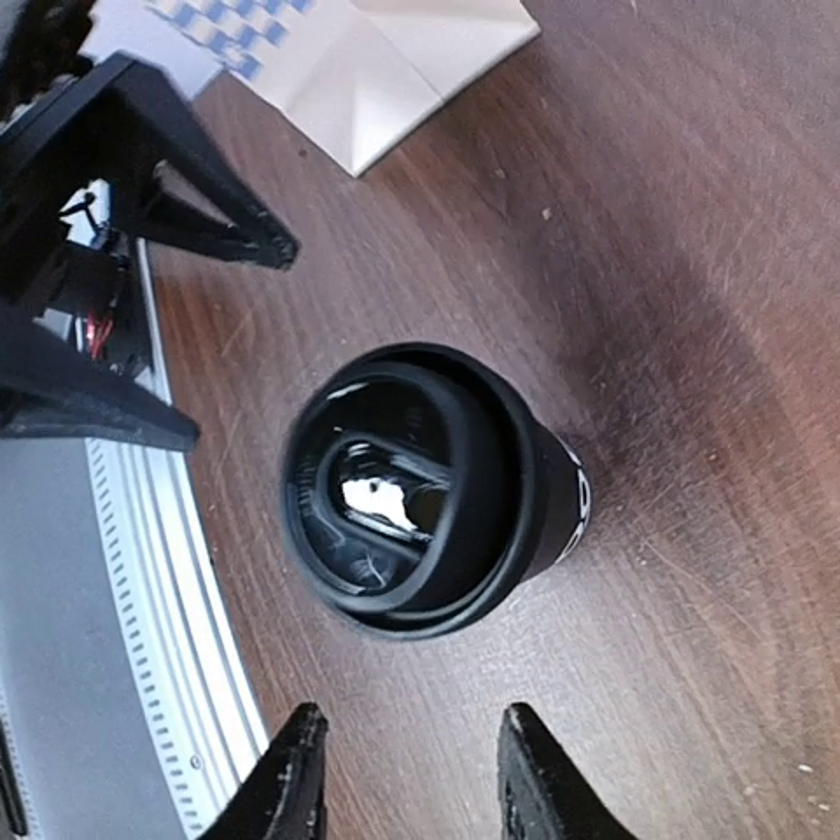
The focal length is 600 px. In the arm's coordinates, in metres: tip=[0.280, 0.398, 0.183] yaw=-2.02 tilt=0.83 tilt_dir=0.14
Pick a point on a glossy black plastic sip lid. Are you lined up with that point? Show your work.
Glossy black plastic sip lid: pixel (431, 494)
Where the gripper would land if it went straight down: (620, 623)
Error right in the picture ≈ -0.020 m
Error up in the picture ≈ 0.048 m
Picture right, in the arm's axes = (cos(yaw), sin(yaw)) = (cos(-2.02), sin(-2.02)) = (-0.434, -0.901)
Picture up, in the arm's axes = (-sin(yaw), cos(yaw)) = (0.901, -0.434)
Move = error right * picture right + error up * picture up = -0.020 * (-0.434, -0.901) + 0.048 * (0.901, -0.434) = (0.052, -0.003) m
Goal = tip + move = (0.280, 0.398) + (0.052, -0.003) = (0.332, 0.395) m
Distance to move = sqrt(0.052^2 + (-0.003)^2) = 0.052 m
Lined up (within 0.02 m)? 0.052 >= 0.02, so no
